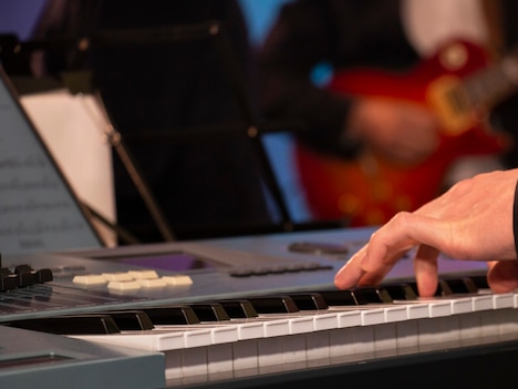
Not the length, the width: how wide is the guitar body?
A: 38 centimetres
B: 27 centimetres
B
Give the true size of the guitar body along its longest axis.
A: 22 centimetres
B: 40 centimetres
B
